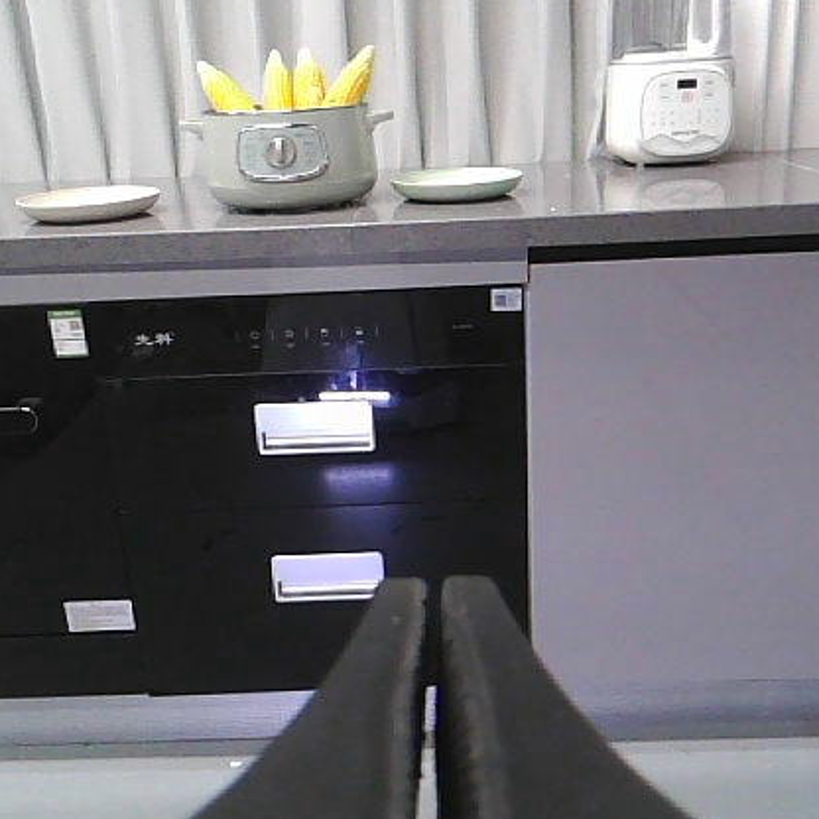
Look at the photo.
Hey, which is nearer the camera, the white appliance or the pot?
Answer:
the pot
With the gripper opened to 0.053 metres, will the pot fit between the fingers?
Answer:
nope
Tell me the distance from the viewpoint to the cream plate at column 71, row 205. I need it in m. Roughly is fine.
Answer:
Close to 1.3 metres.
